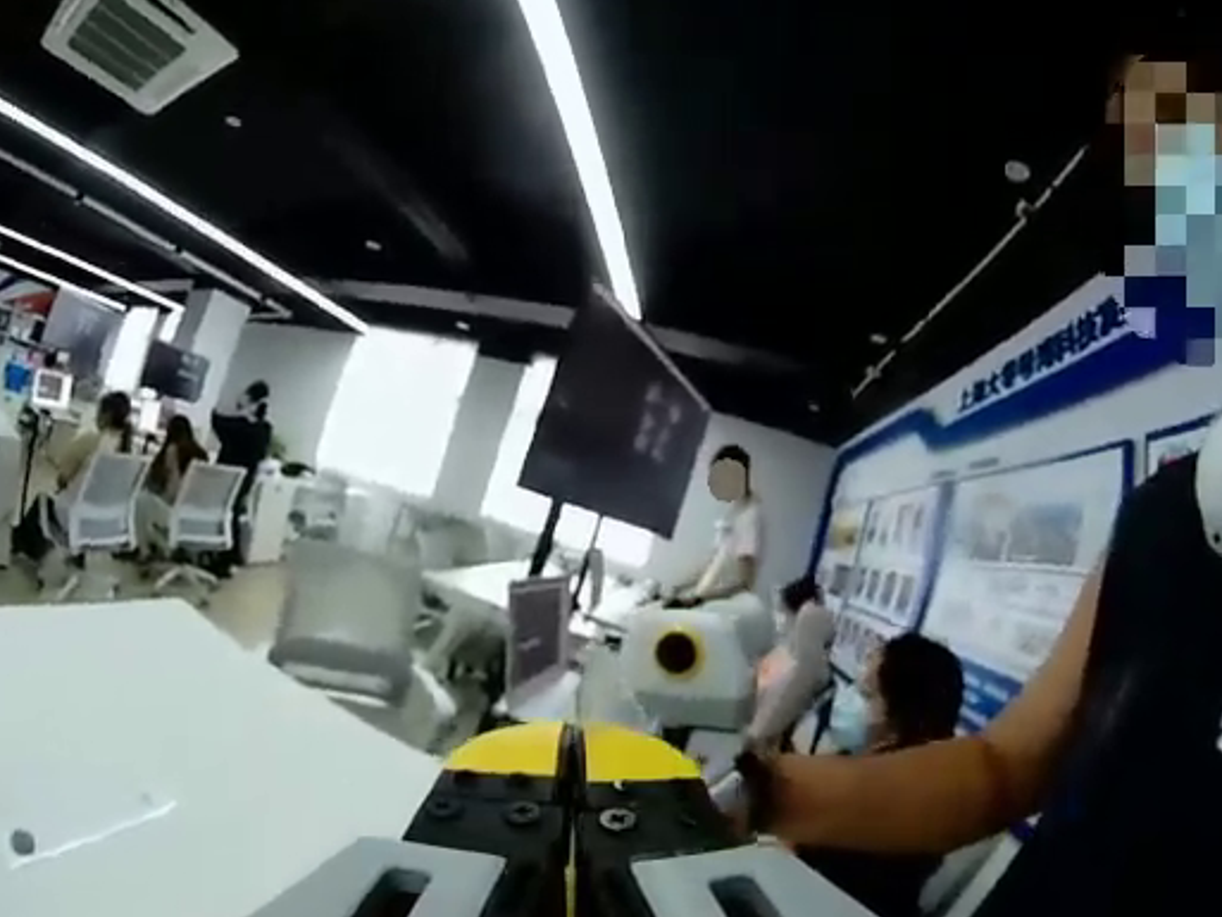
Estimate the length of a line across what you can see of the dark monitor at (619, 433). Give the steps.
Actual size ≈ 34.3 cm
Endpoints: (593, 510), (652, 338)
Size in the image = √((652 - 593)² + (510 - 338)²) = 182 px
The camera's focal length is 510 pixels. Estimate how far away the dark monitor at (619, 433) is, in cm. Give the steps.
Distance = focal length × actual size / size in the image = 510 × 34.3 / 182 = 96.1 cm
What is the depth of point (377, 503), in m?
4.498
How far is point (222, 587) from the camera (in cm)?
283.0
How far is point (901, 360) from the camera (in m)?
2.658
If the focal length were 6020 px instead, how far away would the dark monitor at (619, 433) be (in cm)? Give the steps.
Distance = focal length × actual size / size in the image = 6020 × 34.3 / 182 = 1134.5 cm
